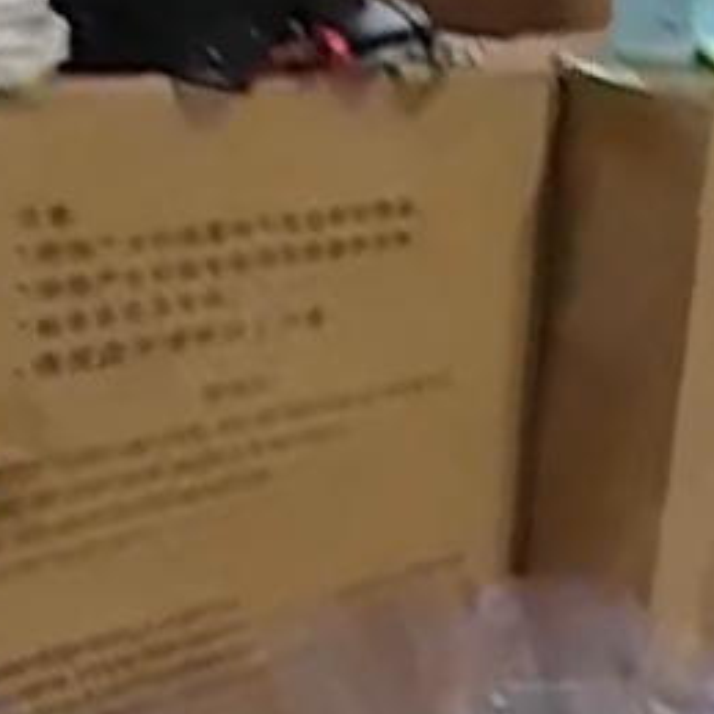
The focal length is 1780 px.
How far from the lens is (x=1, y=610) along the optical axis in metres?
0.58

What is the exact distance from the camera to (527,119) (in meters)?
0.65

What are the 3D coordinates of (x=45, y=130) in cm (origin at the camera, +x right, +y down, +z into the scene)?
(-9.2, -6.7, 54.0)

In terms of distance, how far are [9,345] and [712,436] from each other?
27.4 cm

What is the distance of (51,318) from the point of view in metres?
0.56

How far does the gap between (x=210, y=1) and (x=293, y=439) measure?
15.6 cm

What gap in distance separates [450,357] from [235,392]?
9.6 cm

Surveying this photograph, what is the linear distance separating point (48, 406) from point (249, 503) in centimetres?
9.3

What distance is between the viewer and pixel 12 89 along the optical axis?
1.742 ft

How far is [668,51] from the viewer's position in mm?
681

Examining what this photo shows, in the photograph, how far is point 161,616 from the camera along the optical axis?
623 mm

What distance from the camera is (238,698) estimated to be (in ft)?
2.13

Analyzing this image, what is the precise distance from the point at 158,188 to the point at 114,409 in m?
0.07

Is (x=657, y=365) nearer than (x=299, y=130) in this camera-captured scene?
No

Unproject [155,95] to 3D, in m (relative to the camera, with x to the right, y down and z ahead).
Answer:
(-0.061, -0.080, 0.552)

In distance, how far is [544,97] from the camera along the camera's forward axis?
0.66 m

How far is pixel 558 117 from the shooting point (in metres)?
0.68

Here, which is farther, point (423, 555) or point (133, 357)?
point (423, 555)

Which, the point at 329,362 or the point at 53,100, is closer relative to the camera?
the point at 53,100

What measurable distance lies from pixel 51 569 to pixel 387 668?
0.12 meters

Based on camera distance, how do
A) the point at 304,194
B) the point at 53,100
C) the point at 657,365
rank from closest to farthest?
the point at 53,100, the point at 304,194, the point at 657,365

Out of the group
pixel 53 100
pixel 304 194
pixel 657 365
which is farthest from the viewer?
pixel 657 365

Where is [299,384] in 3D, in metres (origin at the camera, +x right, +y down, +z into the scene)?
(-0.020, 0.010, 0.626)
